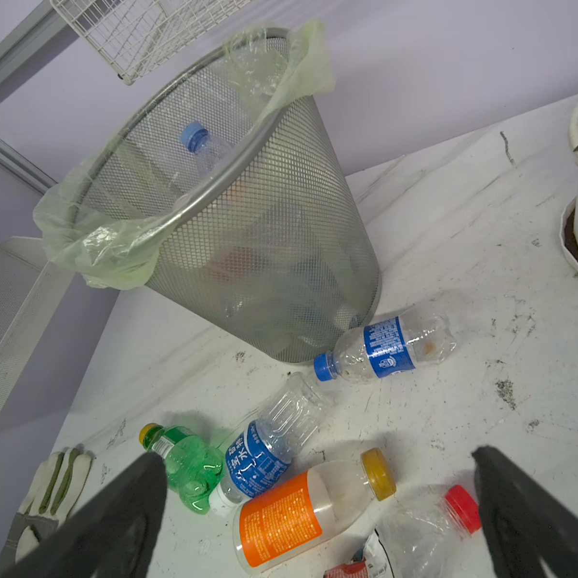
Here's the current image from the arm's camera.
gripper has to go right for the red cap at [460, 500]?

yep

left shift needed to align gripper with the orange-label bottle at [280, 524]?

yep

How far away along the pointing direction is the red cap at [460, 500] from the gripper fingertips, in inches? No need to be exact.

4 in

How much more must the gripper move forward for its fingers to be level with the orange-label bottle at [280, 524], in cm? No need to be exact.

11 cm

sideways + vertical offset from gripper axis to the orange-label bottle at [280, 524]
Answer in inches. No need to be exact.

1 in to the left; 9 in down

